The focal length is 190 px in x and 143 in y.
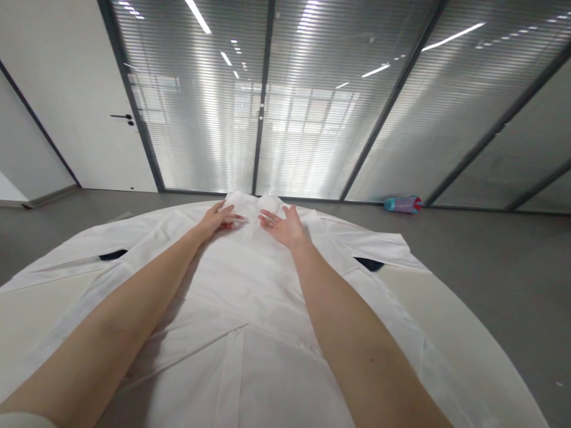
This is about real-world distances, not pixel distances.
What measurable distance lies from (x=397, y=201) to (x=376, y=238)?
7.079 ft

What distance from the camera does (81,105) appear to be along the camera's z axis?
1383 mm

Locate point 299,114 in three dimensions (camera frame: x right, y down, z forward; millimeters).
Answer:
(402, -4333, 6340)

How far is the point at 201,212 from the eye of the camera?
506mm

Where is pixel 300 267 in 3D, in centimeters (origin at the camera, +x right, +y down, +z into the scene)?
(2.5, 13.5, 36.9)

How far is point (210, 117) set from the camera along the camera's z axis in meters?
3.293

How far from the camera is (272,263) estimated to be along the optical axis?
0.385 m

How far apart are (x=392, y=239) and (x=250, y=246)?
14.33 inches

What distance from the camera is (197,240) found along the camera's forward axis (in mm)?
372

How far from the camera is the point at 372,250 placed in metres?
0.473

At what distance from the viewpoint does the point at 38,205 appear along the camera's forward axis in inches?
65.95

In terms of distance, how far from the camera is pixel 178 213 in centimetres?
48.7

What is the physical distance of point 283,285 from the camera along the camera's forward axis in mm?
338

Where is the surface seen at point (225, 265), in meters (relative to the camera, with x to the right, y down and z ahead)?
(-0.120, 0.136, 0.357)
